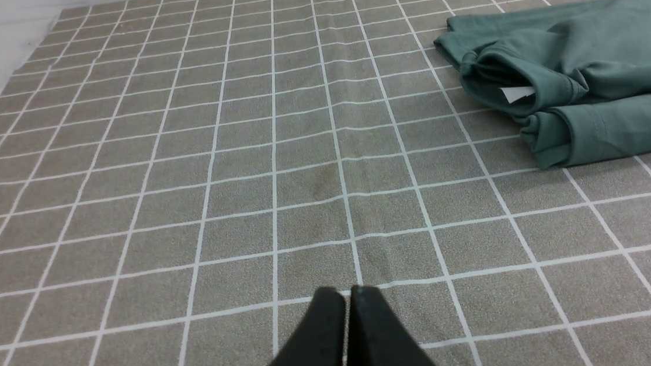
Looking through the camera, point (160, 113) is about 0.466 metres away.
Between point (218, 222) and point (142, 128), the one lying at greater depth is point (142, 128).
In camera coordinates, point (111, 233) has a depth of 0.350 metres.
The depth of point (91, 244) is 0.343 metres.
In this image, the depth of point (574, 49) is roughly 0.369 metres.
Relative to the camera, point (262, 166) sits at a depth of 0.385 metres.
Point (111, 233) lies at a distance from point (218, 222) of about 0.072 metres.
